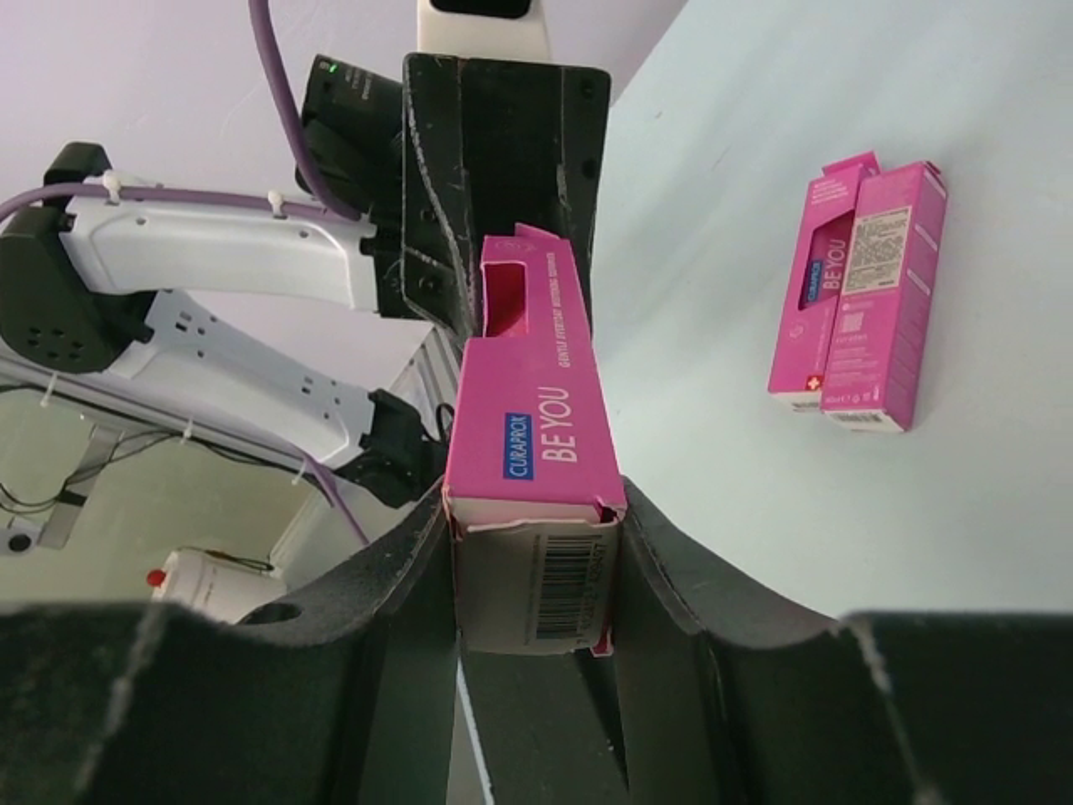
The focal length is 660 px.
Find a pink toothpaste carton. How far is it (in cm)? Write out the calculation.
Pixel: (798, 368)
Endpoints: (791, 271), (840, 283)
Apparent span = √((840 − 791)² + (283 − 271)²) = 50 px
True span ≈ 3.2 cm
Distance = focal length × true span / apparent span = 660 × 3.2 / 50 = 42.2 cm
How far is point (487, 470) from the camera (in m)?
0.118
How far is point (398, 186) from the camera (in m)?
0.354
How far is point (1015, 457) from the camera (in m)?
0.315
